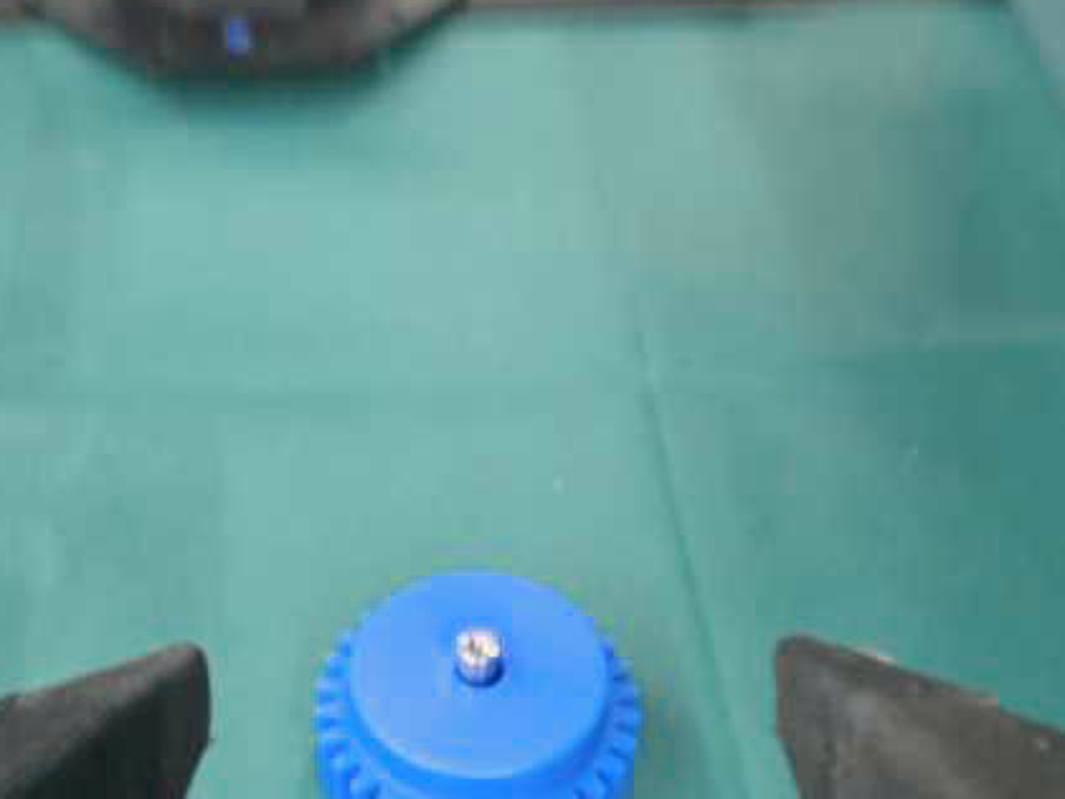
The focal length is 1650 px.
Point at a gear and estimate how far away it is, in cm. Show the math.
Pixel: (477, 729)
Opposite edges: (318, 731), (640, 731)
Apparent span = 640 - 318 = 322 px
Physical span ~ 8.8 cm
Depth = focal length * physical span / apparent span = 1650 * 8.8 / 322 = 45.1 cm
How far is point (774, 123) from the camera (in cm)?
66.7
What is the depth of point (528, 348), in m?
0.576
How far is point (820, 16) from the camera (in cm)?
72.2
